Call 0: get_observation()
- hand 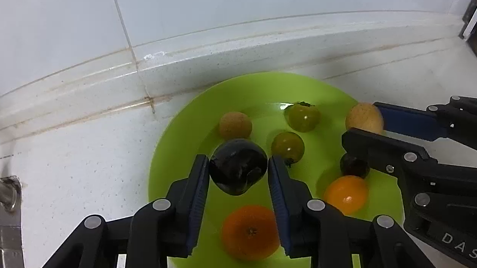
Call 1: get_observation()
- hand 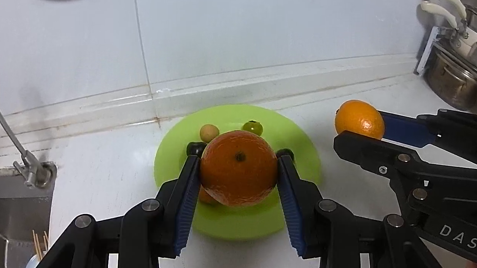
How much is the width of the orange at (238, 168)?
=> 36 mm
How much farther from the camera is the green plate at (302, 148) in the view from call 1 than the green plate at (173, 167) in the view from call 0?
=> 141 mm
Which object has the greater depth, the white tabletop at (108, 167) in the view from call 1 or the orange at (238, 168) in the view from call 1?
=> the white tabletop
